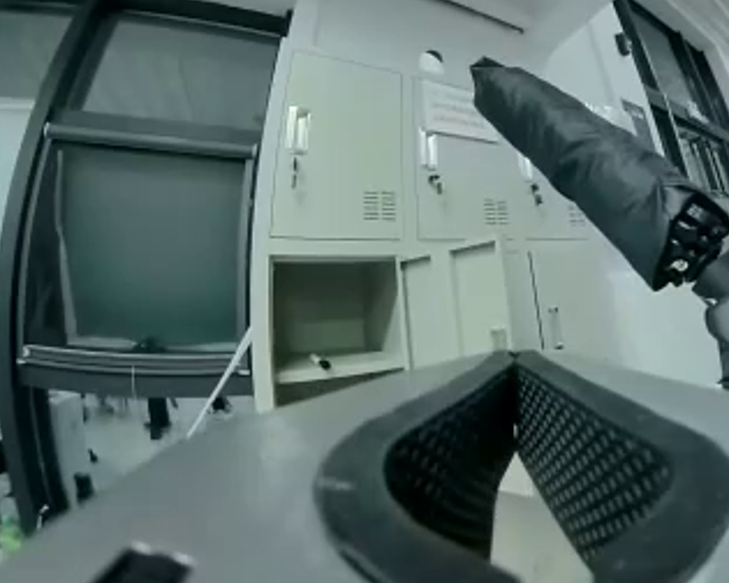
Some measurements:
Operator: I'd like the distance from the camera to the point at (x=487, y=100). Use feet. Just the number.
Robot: 0.8
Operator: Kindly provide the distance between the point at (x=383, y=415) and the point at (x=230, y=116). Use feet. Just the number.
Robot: 5.6
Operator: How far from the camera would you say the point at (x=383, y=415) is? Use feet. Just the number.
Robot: 0.3
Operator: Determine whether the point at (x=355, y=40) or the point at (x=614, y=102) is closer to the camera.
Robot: point at (x=355, y=40)
